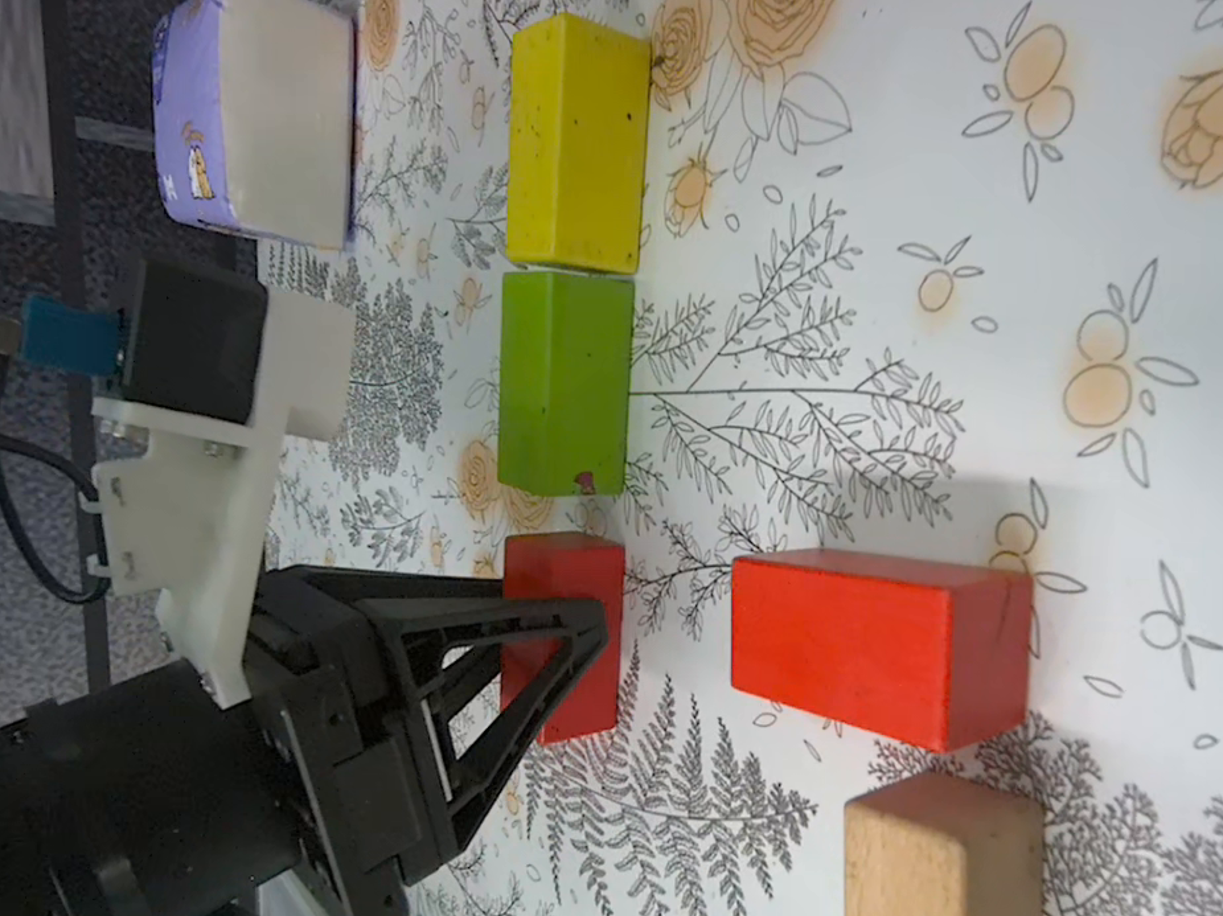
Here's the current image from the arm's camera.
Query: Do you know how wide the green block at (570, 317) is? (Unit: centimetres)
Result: 3.9
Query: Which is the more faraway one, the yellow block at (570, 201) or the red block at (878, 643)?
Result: yellow block
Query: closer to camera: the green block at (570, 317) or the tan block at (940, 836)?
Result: tan block
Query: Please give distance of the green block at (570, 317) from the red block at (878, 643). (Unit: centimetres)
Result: 13.9
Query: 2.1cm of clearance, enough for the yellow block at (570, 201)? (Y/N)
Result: N
